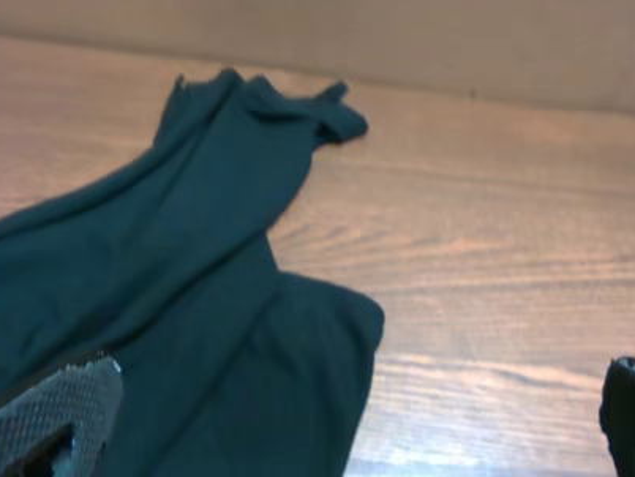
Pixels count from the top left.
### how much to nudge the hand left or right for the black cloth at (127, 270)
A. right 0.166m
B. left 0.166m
B.

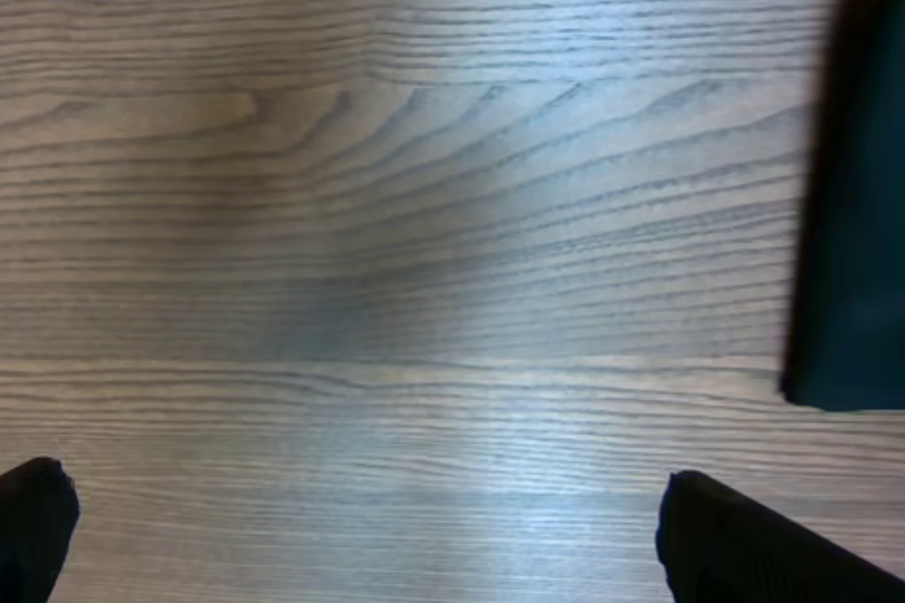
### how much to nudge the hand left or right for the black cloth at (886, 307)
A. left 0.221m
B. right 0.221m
B.

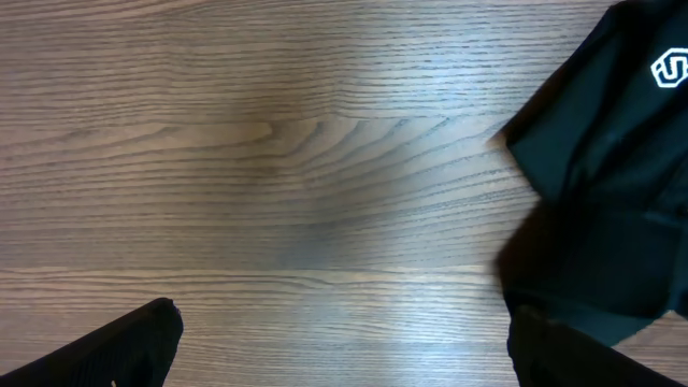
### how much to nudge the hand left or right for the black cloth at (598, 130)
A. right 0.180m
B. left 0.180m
A.

